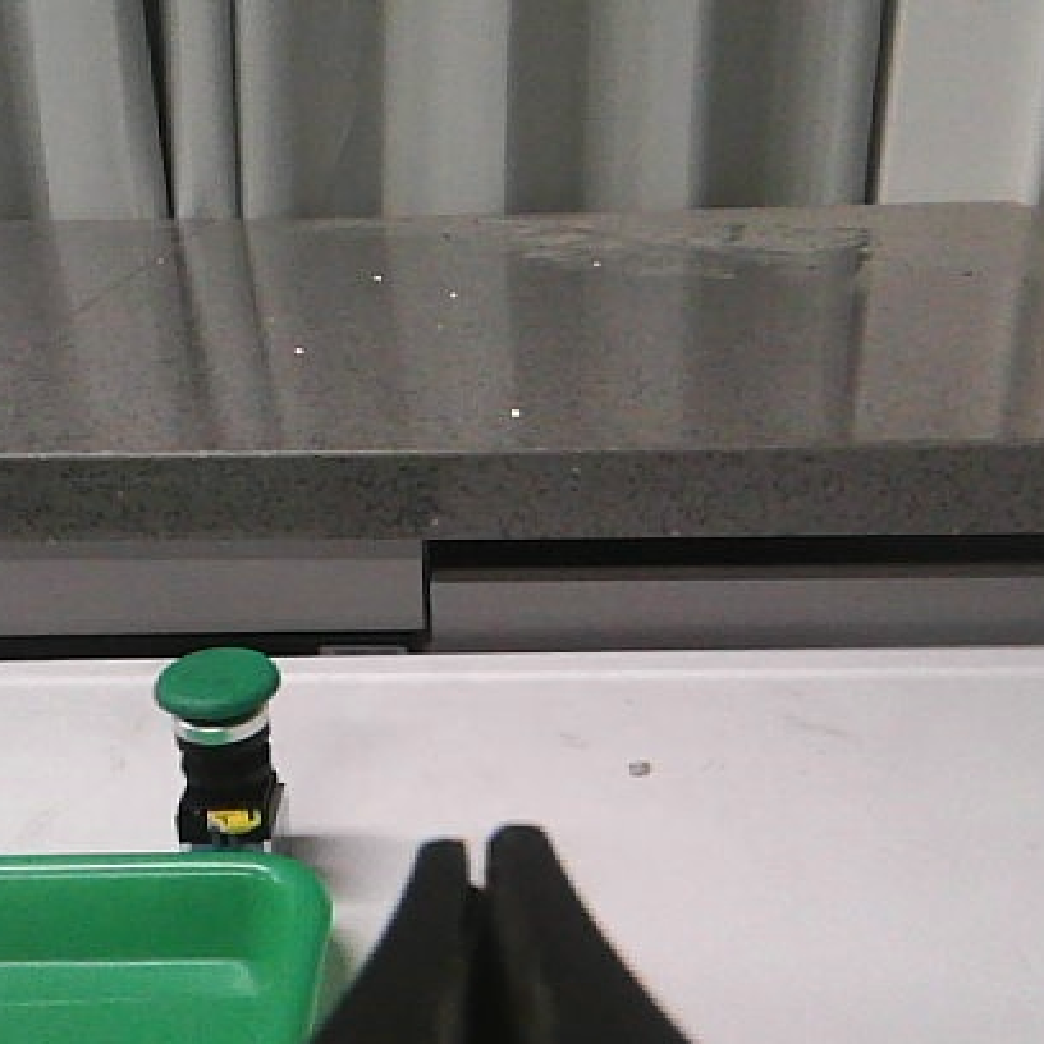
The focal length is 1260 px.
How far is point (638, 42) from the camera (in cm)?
109.8
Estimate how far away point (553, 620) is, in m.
0.564
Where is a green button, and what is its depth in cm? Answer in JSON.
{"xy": [218, 684], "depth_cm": 38.8}
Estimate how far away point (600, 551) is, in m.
0.552
